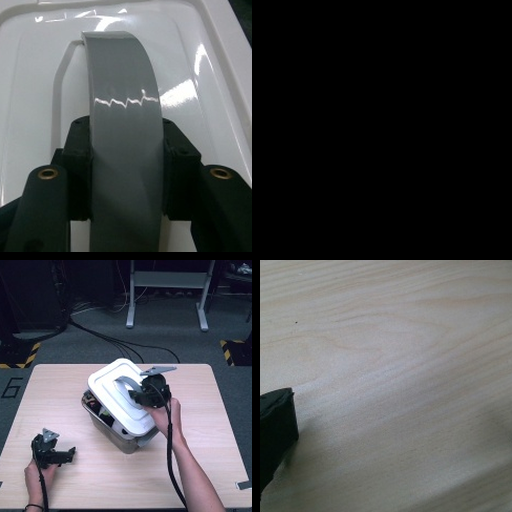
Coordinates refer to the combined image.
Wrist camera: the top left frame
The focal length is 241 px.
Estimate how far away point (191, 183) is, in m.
0.075
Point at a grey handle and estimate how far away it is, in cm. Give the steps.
Location: (123, 147)
Edges: (92, 143), (163, 140)
Apparent size = sqrt((163 - 92)^2 + (143 - 140)^2) = 71 px
Actual size: about 2.3 cm
Distance = focal length * actual size / apparent size = 241 * 2.3 / 71 = 7.8 cm
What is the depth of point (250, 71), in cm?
13.0
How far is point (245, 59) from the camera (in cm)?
13.5
